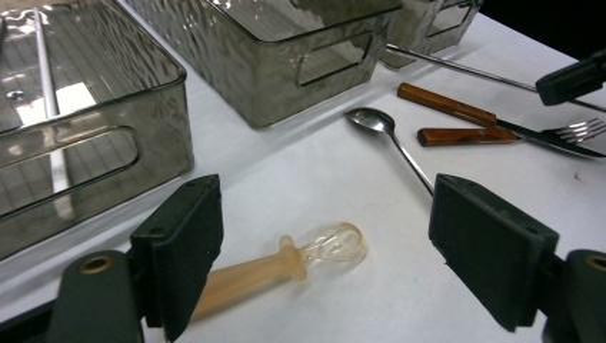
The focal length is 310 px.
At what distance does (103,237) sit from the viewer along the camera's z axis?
177 mm

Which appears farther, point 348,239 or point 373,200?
point 373,200

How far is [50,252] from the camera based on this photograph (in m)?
0.167

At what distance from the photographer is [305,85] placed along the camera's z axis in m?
0.247

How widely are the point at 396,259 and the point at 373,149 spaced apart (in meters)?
0.096

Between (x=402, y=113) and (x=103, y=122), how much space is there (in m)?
0.245

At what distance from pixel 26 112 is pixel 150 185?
0.386 feet

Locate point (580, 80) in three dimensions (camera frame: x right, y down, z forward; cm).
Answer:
(23.8, -7.8, 26.4)

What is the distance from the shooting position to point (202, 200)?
0.082 metres

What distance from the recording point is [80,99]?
0.238m

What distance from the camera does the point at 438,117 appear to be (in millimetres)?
302

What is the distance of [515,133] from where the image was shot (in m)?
0.295

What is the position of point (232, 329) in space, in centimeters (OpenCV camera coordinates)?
(-3.7, 8.1, 15.9)

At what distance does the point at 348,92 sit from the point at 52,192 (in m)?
0.246

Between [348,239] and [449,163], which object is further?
[449,163]

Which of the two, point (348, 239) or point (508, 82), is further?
point (508, 82)

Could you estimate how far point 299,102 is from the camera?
258 millimetres

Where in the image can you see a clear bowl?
(163, 135)
